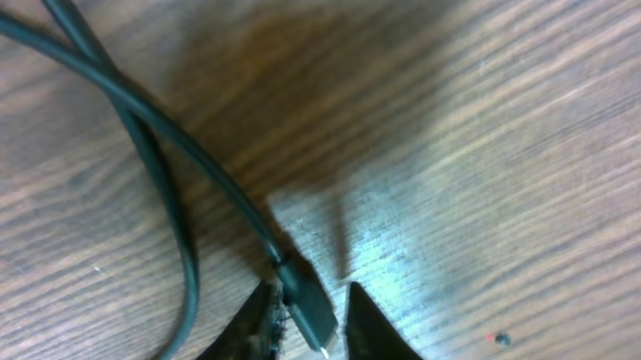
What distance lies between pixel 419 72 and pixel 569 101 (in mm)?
42

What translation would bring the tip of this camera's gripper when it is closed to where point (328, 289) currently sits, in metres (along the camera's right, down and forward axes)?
(0.004, 0.001, 0.010)

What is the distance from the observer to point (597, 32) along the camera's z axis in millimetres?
77

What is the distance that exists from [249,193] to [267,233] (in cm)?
1.3

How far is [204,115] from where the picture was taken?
3.06 inches

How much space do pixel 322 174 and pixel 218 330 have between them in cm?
6.7

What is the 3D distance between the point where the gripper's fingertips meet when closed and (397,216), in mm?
33

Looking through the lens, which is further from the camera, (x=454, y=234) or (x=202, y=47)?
(x=454, y=234)

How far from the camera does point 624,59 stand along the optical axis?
8.0 centimetres

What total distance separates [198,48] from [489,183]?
8.4 centimetres

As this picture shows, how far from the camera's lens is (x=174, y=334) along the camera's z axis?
4.27 inches

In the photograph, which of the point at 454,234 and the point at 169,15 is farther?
the point at 454,234

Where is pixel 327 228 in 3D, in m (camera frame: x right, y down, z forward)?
(0.003, 0.015, 0.095)

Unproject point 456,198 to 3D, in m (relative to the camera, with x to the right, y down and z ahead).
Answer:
(0.040, 0.006, 0.094)

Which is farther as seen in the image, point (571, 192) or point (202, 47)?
point (571, 192)

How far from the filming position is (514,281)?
0.110 m

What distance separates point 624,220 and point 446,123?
0.239ft

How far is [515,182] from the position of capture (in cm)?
9.3

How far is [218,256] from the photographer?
0.315 feet

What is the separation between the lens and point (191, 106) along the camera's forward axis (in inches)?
3.01

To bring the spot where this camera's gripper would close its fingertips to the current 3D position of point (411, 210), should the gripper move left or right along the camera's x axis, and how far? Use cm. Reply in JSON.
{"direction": "right", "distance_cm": 2.7}

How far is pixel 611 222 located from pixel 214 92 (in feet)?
0.412

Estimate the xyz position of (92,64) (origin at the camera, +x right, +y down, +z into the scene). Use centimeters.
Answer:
(-4.9, -2.5, 7.0)

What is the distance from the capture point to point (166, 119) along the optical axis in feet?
0.251

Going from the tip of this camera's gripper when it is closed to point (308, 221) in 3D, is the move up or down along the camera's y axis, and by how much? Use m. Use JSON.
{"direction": "up", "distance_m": 0.022}
